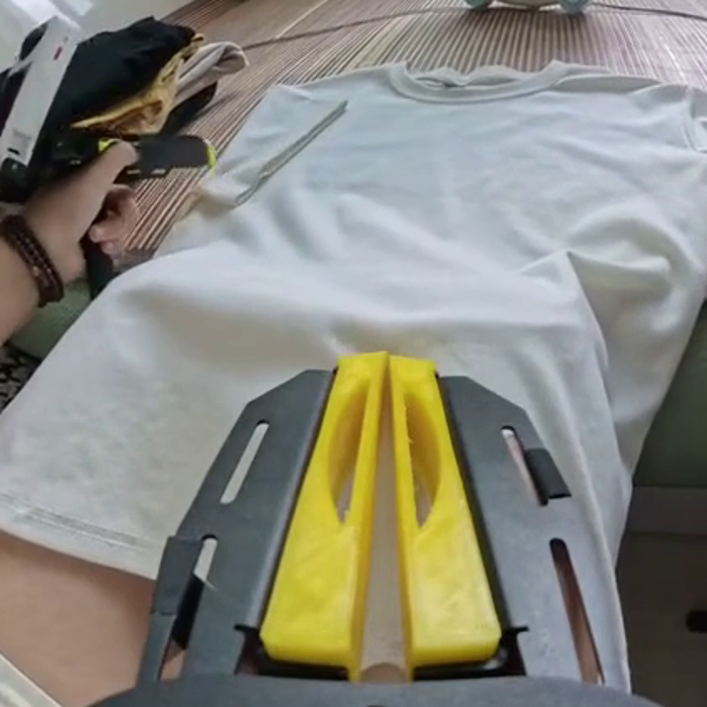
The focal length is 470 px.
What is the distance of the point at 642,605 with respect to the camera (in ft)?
1.744

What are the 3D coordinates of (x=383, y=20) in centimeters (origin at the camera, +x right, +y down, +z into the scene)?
(4.4, -61.7, 74.6)

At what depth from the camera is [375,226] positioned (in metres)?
0.372

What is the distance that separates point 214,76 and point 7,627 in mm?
738

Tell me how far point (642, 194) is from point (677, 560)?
560mm

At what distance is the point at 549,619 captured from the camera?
0.057 meters

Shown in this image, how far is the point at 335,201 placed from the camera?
16.08 inches

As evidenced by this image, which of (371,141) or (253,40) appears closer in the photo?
(371,141)

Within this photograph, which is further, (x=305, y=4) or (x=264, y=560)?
(x=305, y=4)

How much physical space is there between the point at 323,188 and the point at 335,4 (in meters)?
0.888

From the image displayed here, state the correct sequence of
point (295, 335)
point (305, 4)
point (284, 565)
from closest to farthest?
point (284, 565) < point (295, 335) < point (305, 4)

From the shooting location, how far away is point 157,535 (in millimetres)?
199

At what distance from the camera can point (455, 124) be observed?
0.437 m

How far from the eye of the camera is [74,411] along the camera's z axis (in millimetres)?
239

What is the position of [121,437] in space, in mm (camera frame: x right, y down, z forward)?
(-123, 43, 229)

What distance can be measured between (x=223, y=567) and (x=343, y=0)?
129.0 centimetres

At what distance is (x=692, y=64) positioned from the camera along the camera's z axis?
1.422 ft

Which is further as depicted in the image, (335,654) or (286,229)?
(286,229)

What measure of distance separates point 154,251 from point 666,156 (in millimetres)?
482

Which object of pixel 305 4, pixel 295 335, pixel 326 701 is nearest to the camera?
pixel 326 701

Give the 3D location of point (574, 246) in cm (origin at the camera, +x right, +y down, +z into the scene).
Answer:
(15.4, -7.7, 30.1)

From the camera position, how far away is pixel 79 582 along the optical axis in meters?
0.207

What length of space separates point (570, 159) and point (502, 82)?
0.563ft
